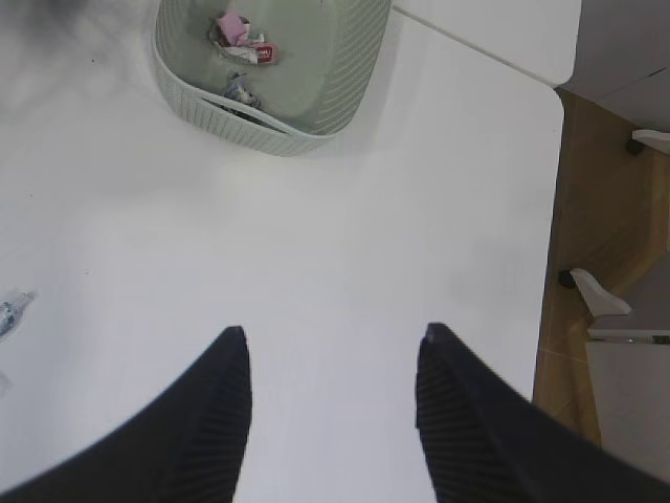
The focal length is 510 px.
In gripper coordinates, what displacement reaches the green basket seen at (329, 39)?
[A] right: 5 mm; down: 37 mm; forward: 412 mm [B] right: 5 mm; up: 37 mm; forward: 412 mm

[B]

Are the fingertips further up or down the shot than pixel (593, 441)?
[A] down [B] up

[B]

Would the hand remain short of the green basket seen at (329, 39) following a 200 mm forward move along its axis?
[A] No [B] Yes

[B]

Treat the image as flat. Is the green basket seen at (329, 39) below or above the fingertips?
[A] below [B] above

[B]

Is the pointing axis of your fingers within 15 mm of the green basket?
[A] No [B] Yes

[A]

